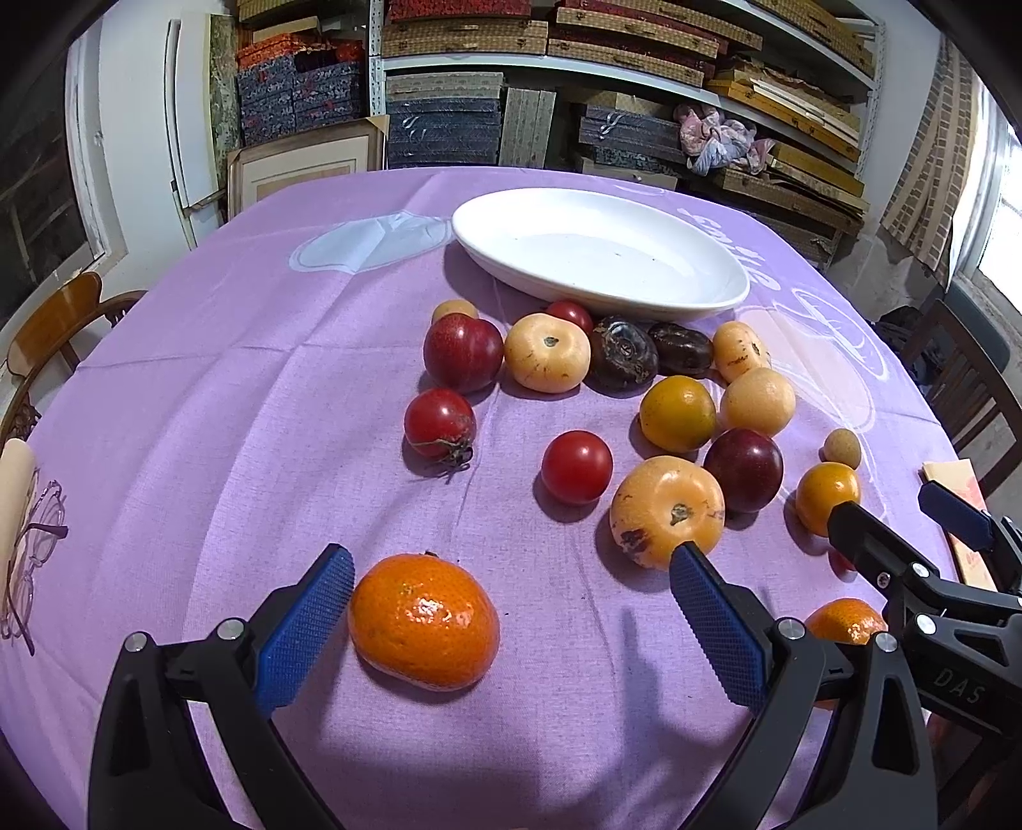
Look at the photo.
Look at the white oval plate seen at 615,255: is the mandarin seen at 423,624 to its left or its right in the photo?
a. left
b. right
a. left

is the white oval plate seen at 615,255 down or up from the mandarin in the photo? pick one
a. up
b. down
a. up

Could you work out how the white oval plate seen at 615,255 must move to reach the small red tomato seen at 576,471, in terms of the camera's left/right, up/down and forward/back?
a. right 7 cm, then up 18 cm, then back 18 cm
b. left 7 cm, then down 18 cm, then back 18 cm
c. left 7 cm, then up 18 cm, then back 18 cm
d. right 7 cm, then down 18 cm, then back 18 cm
b. left 7 cm, then down 18 cm, then back 18 cm

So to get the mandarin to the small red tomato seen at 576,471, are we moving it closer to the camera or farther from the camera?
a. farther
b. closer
a. farther

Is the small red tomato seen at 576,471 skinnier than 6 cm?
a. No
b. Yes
b. Yes

